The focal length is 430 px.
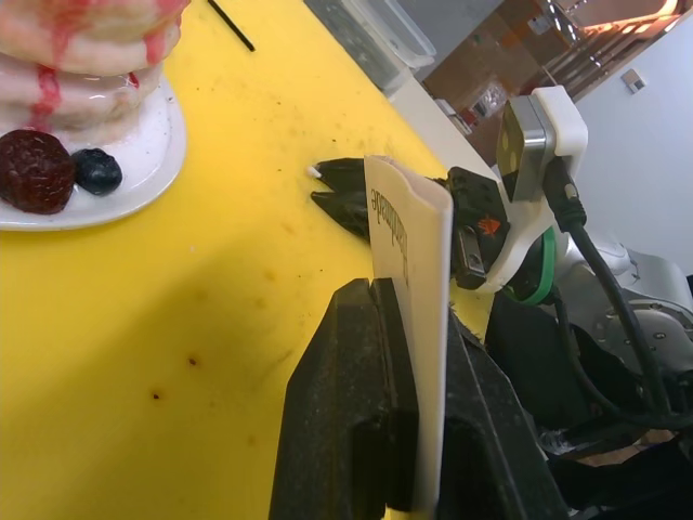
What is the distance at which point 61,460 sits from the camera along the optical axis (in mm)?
95

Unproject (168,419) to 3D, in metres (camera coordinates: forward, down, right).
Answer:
(0.115, 0.042, -0.048)

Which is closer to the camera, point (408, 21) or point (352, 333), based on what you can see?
point (352, 333)

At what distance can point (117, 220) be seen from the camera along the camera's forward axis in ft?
0.449

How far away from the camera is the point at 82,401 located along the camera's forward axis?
0.103m

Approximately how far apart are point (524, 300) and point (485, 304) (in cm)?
5.5

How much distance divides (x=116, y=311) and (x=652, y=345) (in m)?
0.276

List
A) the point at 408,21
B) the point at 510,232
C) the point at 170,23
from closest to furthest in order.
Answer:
the point at 170,23 → the point at 510,232 → the point at 408,21

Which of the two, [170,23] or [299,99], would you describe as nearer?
[170,23]

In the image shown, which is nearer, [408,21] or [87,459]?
[87,459]

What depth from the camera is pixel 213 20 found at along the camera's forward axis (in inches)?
9.83

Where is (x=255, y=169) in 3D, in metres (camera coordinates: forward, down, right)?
(0.200, -0.044, -0.042)

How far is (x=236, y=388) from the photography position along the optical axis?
5.25 inches

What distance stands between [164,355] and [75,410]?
26 mm

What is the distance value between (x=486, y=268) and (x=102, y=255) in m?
0.174

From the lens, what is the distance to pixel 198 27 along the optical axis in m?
0.234

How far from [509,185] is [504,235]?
0.027m

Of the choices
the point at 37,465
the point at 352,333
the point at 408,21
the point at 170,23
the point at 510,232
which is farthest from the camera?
the point at 408,21

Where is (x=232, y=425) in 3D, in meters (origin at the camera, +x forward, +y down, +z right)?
(0.126, 0.047, -0.033)

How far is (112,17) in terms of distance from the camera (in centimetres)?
9.8

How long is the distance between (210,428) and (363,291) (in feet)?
0.223

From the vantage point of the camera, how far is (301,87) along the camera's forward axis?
28.2 cm

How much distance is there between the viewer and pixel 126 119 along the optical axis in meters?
0.134
